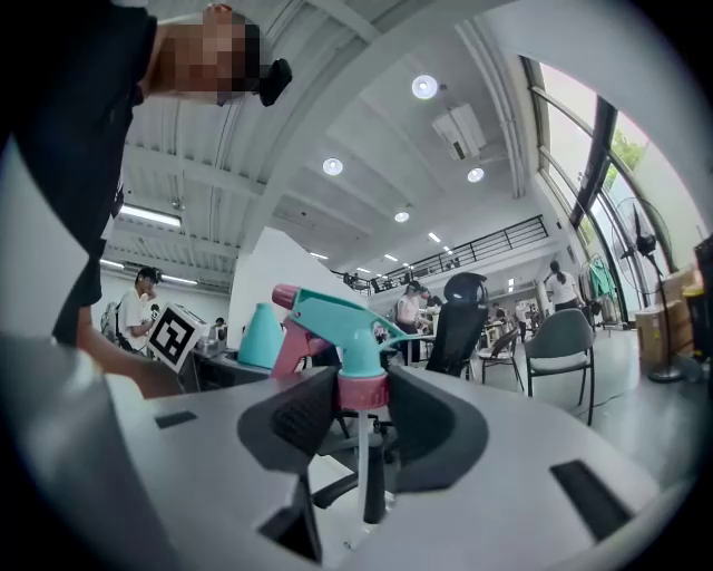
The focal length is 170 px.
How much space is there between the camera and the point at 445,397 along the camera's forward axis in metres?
0.062

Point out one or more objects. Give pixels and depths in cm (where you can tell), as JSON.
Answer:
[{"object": "pink collar", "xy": [362, 390], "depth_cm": 9.4}, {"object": "thin dip tube", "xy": [360, 457]}, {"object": "bottle", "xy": [260, 334], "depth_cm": 21.0}]

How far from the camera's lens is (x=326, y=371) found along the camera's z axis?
97 mm

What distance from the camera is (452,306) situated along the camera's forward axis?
717mm

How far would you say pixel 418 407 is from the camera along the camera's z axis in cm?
7.3

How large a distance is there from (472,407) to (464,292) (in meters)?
0.929

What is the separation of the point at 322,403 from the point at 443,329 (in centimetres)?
78.7

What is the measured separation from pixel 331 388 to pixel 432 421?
0.062 metres

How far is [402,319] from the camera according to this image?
215.5 cm

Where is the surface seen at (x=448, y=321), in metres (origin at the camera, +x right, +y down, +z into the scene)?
(0.401, 0.177, 0.724)

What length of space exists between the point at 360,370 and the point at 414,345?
6.871ft

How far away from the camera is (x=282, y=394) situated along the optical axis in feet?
0.208

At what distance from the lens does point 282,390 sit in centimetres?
6.6

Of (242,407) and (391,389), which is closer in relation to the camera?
(242,407)

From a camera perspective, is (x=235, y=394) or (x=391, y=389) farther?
(x=391, y=389)

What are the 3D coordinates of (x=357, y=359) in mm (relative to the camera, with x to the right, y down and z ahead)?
(-3, 48, 101)

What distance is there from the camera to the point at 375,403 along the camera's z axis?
9.2cm

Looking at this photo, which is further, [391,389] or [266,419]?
[391,389]
